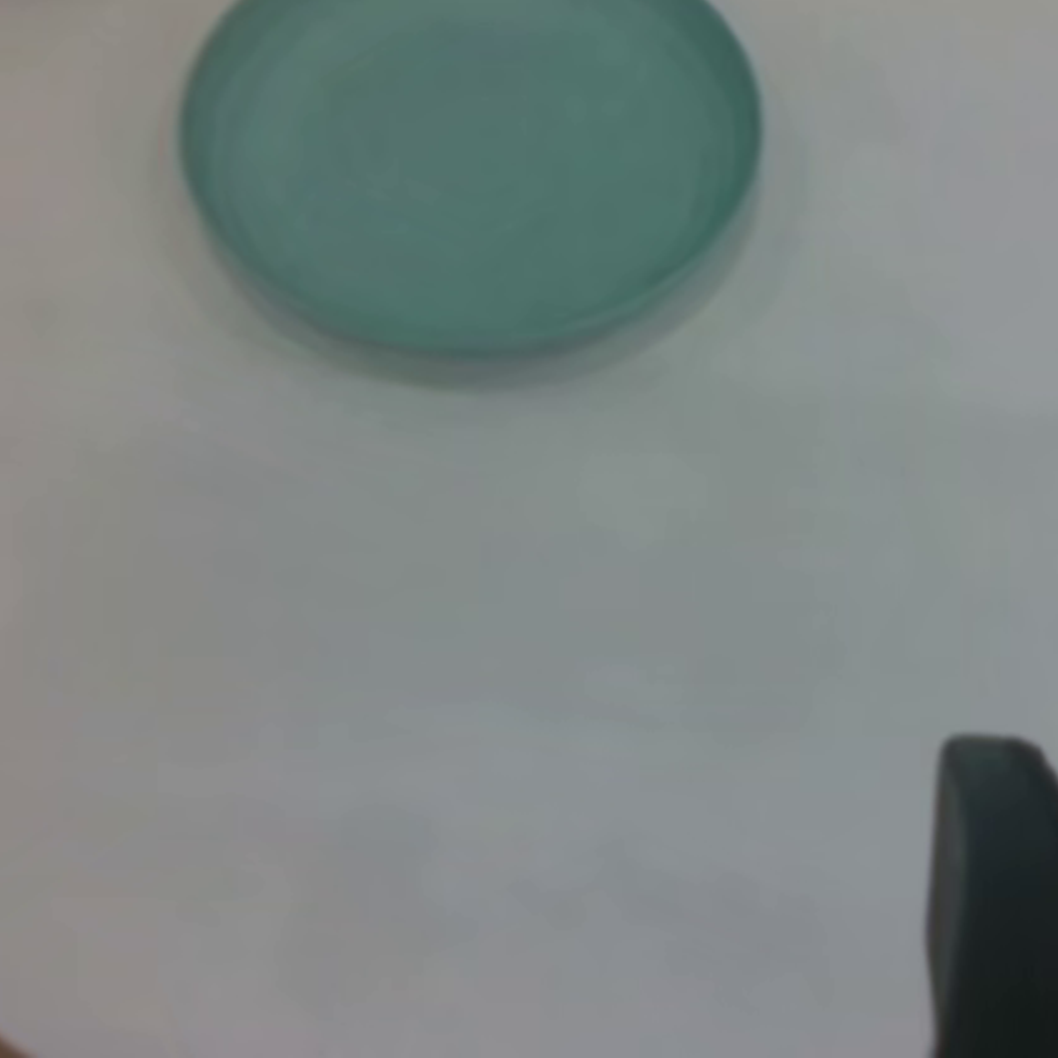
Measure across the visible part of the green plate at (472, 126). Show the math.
Physical size: about 20.4 cm
Opposite edges: (181, 136), (758, 136)
Size in pixels = 758 - 181 = 577 px
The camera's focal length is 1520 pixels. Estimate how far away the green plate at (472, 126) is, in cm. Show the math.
Distance from the camera = focal length * physical size / size in pixels = 1520 * 20.4 / 577 = 53.7 cm
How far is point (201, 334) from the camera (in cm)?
51.3
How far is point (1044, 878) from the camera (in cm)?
10.0
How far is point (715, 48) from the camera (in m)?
0.57
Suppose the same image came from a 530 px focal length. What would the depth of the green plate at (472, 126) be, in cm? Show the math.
Distance from the camera = focal length * physical size / size in pixels = 530 * 20.4 / 577 = 18.7 cm
